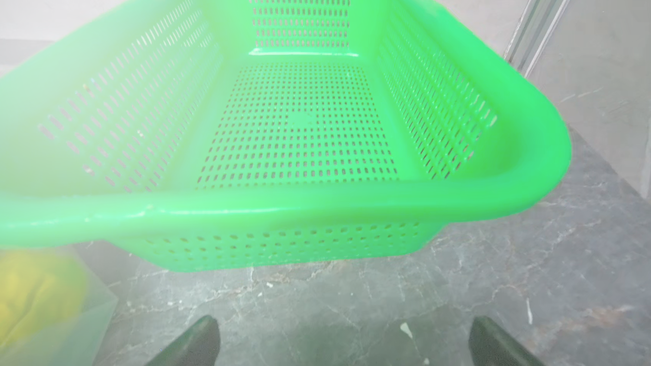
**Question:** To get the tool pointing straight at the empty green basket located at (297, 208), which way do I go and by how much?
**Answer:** Left: 18 mm, up: 40 mm

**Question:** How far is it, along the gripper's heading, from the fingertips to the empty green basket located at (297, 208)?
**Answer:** 12 mm

